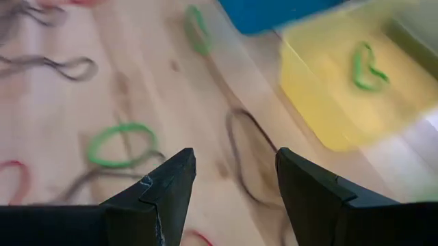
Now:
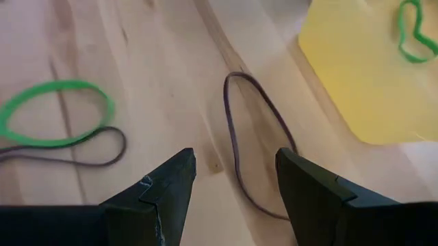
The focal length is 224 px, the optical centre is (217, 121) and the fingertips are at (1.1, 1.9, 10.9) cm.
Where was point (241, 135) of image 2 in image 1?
[241, 151]
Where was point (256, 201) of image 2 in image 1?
[254, 196]
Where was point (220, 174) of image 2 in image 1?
[228, 178]
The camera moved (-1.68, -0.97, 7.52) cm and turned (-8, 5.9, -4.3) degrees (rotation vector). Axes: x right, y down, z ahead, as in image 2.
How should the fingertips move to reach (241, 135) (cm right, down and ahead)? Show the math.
In image 1: (241, 151)
Lens distortion: small
With the camera's turn undone = (241, 151) rotated by (8, -5.9, 4.3) degrees = (217, 120)
Shift in x = 217 - 241 = -24 px
Pixels from centre = 217 - 217 = 0 px
Depth = (focal length * move right - pixels from centre * move ahead) / shift = (224 * (-1.68) - 0 * 7.52) / (-24) = (-376.32 - 0) / (-24) = -376.32 / (-24) = 15.7 cm
Right of the camera = (x - centre x) * depth / focal length = (241 - 217) * 15.7 / 224 = 1.7 cm
Down from the camera = (y - centre y) * depth / focal length = (135 - 121) * 15.7 / 224 = 1.0 cm
From the fingertips = (right, down, depth) - fingertips = (1.7, 1.0, 15.7) - (1.1, 1.9, 10.9) = (0.6, -0.9, 4.8) cm
If I closed now, would that point be between the fingertips? no
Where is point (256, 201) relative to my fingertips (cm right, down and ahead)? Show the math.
In image 1: (254, 196)
Lens distortion: small
With the camera's turn undone = (254, 196) rotated by (8, -5.9, 4.3) degrees = (225, 164)
Shift in y = 164 - 201 = -37 px
Pixels from centre = 164 - 121 = 43 px
Depth = (focal length * move down - pixels from centre * move ahead) / shift = (224 * (-0.97) - 43 * 7.52) / (-37) = (-217.28 - 323.36) / (-37) = -540.64 / (-37) = 14.6 cm
Right of the camera = (x - centre x) * depth / focal length = (256 - 217) * 14.6 / 224 = 2.5 cm
Down from the camera = (y - centre y) * depth / focal length = (201 - 121) * 14.6 / 224 = 5.2 cm
From the fingertips = (right, down, depth) - fingertips = (2.5, 5.2, 14.6) - (1.1, 1.9, 10.9) = (1.4, 3.3, 3.7) cm
If I closed now, would that point be between the fingertips? no
